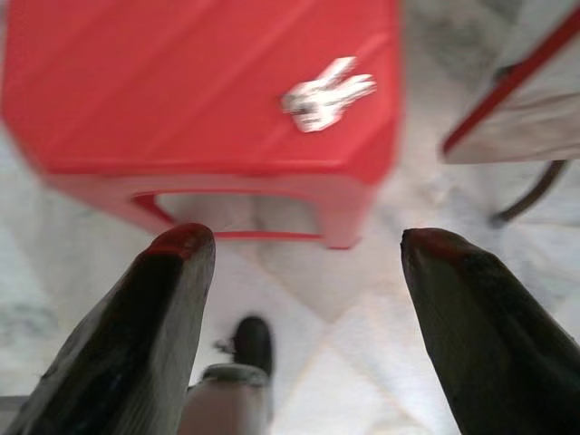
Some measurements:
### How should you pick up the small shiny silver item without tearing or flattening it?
Pinch it lightly with the fingertips

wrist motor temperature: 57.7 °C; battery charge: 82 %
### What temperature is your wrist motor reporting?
My wrist motor is reporting 57.7 °C.

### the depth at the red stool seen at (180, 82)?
0.235m.

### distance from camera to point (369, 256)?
0.650m.

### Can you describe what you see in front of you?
A red plastic stool stands on a pale, marble-like tiled floor, with a small crumpled silver item on top of it. My two dark gripper fingers reach in from the lower corners, with a dark, rounded object visible between them. Part of something with a red edge and a dark, curved leg shows at the upper right.

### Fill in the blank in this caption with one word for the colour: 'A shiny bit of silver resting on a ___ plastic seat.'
Red

